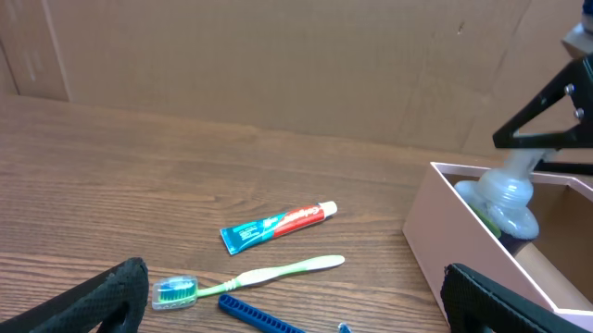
Prompt: Suppose the bottle at (497, 195) gets carried past the toothpaste tube to its far side. Would it go right or left across the image?
Response: left

Prompt: Picture this frame reflected across its horizontal center line. On which side of the bottle at (497, 195), right or left, does the toothpaste tube land?
Response: left

